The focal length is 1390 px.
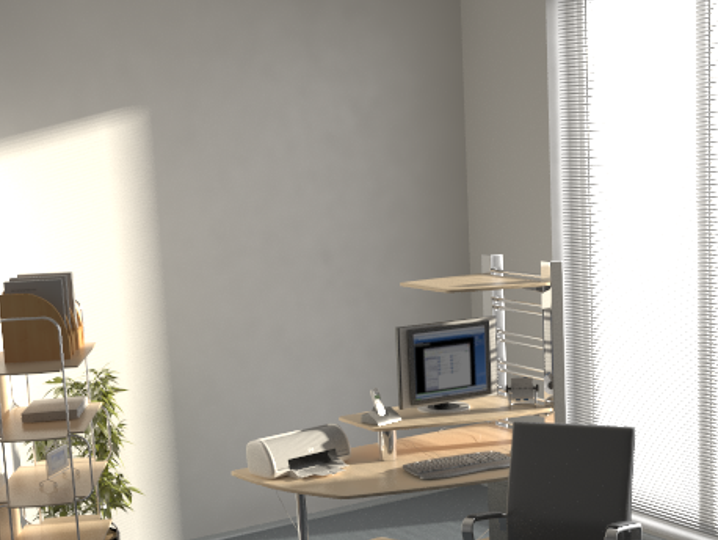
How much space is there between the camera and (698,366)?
6952 mm

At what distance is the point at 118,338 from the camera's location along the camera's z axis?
286 inches

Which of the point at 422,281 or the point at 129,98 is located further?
the point at 129,98

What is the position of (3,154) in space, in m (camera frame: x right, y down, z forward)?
(-1.70, -0.54, 6.92)

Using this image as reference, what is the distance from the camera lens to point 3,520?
5.45 m

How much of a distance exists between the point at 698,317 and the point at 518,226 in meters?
1.44

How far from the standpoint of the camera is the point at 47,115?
23.0ft

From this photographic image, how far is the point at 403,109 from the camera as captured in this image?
8.04 meters

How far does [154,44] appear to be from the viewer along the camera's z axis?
727 cm

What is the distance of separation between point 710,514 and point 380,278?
7.73 feet

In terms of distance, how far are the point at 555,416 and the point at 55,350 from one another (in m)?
2.31

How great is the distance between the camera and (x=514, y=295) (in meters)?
7.99

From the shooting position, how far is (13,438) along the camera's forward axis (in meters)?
5.20

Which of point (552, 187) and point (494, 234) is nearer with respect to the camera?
point (552, 187)

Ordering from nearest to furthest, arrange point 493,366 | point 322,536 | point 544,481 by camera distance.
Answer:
point 544,481 < point 493,366 < point 322,536

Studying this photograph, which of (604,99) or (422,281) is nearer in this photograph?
(422,281)

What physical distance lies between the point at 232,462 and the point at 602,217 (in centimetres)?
242

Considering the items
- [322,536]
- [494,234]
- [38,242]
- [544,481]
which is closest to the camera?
[544,481]

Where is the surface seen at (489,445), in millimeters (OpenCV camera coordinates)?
(603, 806, 6359)

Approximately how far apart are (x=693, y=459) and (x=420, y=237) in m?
2.15

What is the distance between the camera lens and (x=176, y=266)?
24.3 feet

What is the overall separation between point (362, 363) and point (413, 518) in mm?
939

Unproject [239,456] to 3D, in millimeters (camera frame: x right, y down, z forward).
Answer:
(-655, 1021, 7659)
